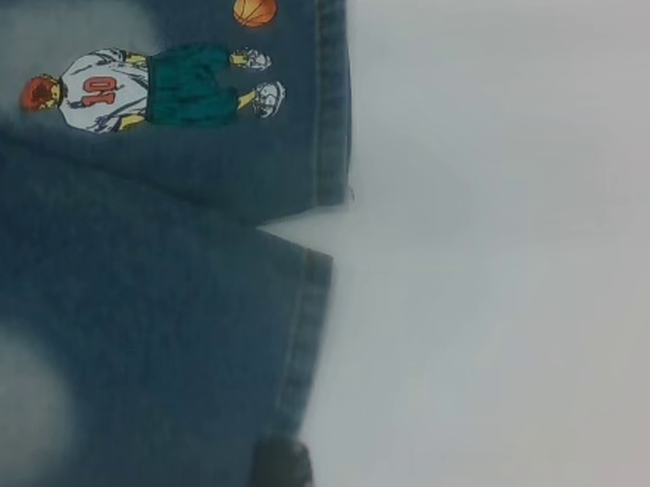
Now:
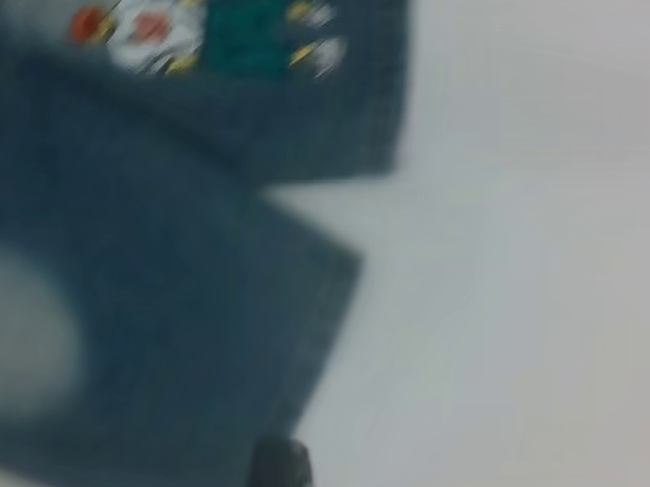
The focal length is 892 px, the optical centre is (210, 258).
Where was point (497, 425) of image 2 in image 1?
[484, 432]
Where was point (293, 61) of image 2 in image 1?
[240, 105]
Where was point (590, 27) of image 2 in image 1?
[518, 40]
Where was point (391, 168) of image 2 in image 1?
[344, 198]
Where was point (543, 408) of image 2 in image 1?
[526, 408]
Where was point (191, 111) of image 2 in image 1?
[148, 163]
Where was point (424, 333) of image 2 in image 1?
[400, 349]
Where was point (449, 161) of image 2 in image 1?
[402, 181]
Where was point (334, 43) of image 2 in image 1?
[277, 85]
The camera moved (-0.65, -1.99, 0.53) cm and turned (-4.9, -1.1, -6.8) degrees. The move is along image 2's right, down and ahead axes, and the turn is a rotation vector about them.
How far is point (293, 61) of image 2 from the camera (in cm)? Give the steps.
Same point in image 1: (240, 105)
Lens distortion: small
Corrected for the turn = (240, 105) rotated by (4.9, 1.1, 6.8) degrees = (281, 31)
Disparity in y = 31 − 61 = -30 px
Pixels from centre = 31 − 258 = -227 px
Depth = (focal length × move down − pixels from centre × move ahead) ÷ disparity = (892 × (-1.99) − (-227) × 0.53) ÷ (-30) = (-1775.08 − (-120.31)) ÷ (-30) = -1654.77 ÷ (-30) = 55.2 cm
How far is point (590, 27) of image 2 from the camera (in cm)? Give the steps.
Same point in image 1: (518, 40)
Lens distortion: small
Corrected for the turn = (518, 40) rotated by (4.9, 1.1, 6.8) degrees = (574, -4)
Disparity in y = -4 − 27 = -31 px
Pixels from centre = -4 − 258 = -262 px
Depth = (focal length × move down − pixels from centre × move ahead) ÷ disparity = (892 × (-1.99) − (-262) × 0.53) ÷ (-31) = (-1775.08 − (-138.86)) ÷ (-31) = -1636.22 ÷ (-31) = 52.8 cm
